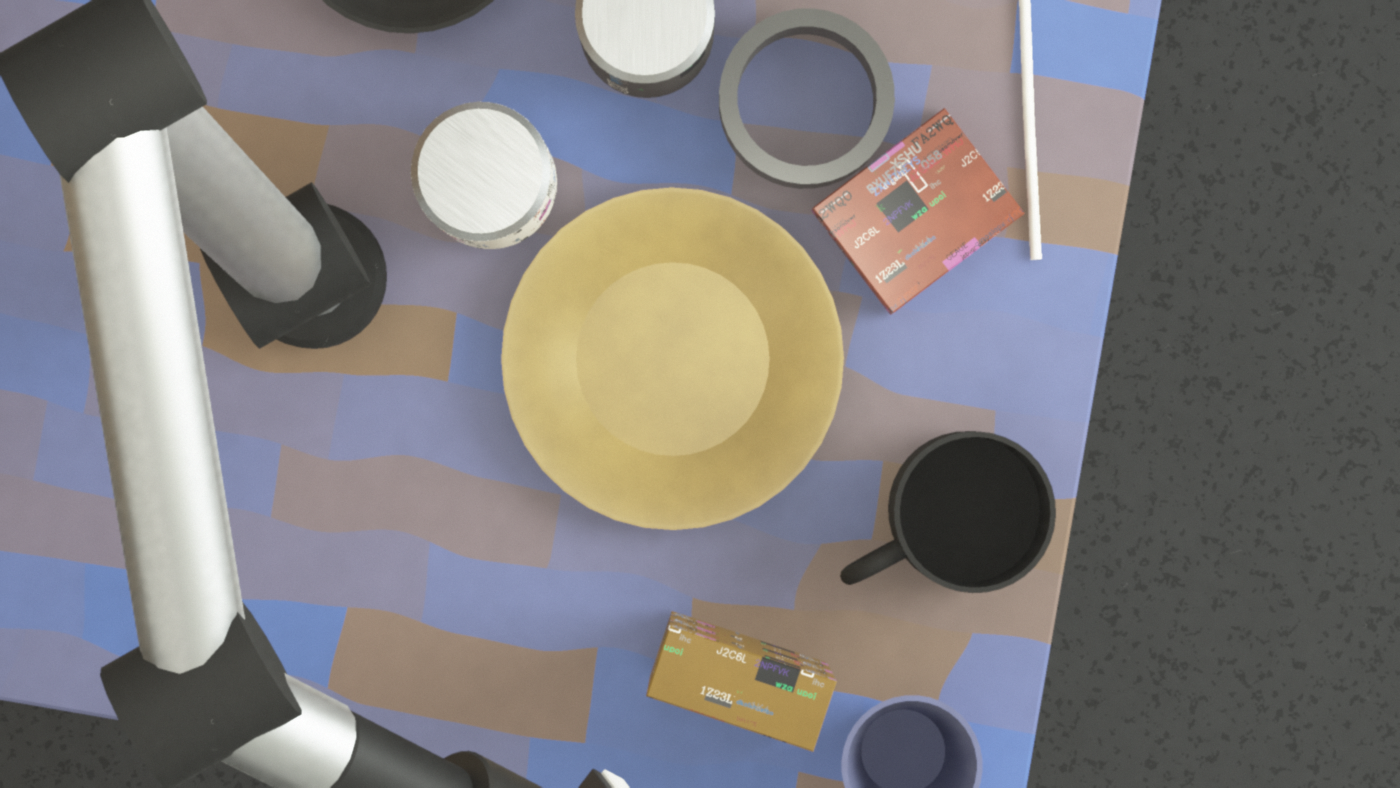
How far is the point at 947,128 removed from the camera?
2.330 meters

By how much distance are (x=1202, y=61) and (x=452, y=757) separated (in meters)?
1.230

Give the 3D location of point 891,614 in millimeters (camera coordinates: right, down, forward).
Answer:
(106, 122, 2356)

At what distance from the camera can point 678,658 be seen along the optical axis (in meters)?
2.181

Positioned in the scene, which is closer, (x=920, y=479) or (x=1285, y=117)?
(x=920, y=479)

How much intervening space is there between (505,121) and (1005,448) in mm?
340

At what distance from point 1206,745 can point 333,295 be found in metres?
1.045

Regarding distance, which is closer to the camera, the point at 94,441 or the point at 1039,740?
the point at 94,441

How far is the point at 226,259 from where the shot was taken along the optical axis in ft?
6.707

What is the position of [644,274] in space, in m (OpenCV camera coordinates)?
(-0.031, -0.066, 2.353)

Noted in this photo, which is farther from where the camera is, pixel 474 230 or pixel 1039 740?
pixel 1039 740

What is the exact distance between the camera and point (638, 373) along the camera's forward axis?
235.3 centimetres

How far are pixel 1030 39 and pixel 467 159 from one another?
0.332 metres

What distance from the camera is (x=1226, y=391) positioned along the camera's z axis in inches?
118.70

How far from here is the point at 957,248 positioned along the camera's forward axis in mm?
2329

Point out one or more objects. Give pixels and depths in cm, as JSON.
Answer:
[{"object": "plate", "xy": [672, 358], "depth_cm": 235.3}]

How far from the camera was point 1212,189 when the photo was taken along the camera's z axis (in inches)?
118.74

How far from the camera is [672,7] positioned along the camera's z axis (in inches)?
88.52
